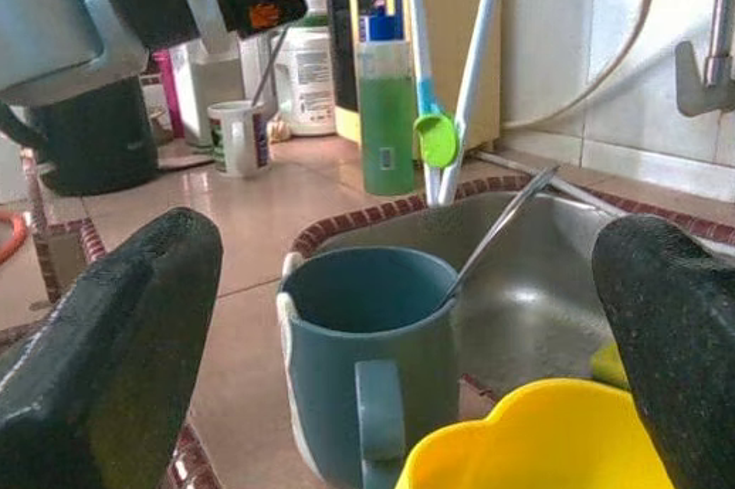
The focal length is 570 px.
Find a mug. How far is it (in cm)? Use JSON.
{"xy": [366, 311], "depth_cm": 29.7}
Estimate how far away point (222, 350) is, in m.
0.385
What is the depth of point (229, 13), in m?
0.226
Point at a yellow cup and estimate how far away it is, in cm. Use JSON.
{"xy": [559, 474], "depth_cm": 19.9}
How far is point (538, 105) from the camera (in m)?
0.766
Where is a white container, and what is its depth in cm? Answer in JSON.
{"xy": [304, 71], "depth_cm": 95.1}
